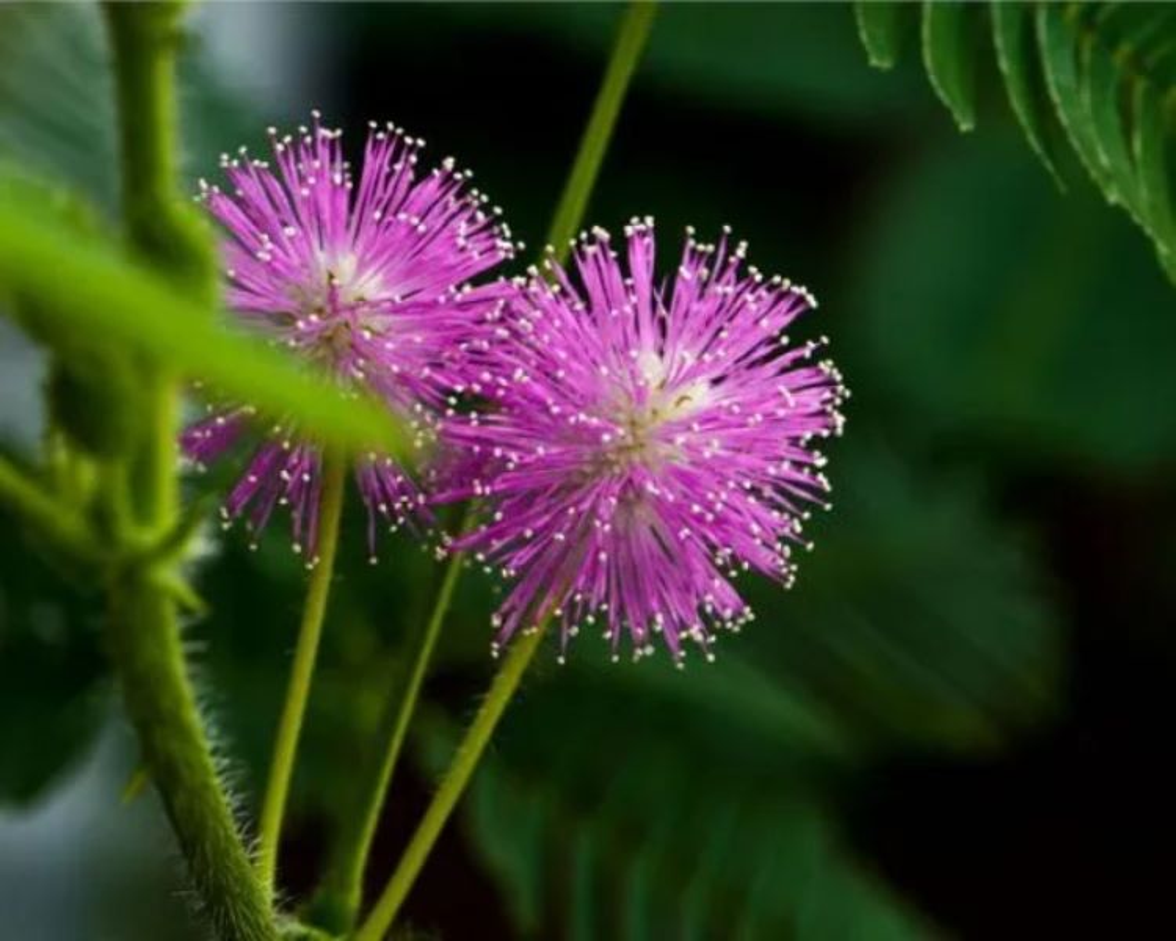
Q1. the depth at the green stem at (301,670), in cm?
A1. 16.4 cm.

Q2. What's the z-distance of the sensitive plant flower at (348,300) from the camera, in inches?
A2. 6.5 in.

